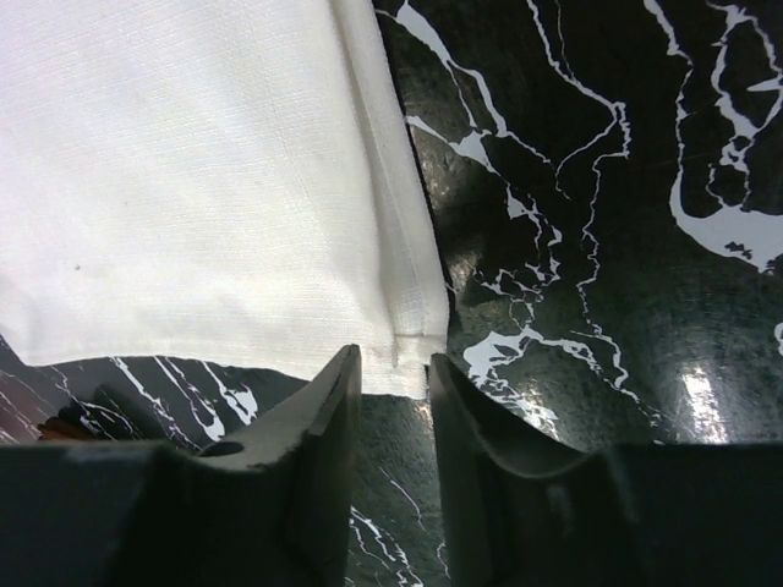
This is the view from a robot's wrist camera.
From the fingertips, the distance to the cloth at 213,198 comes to three inches.
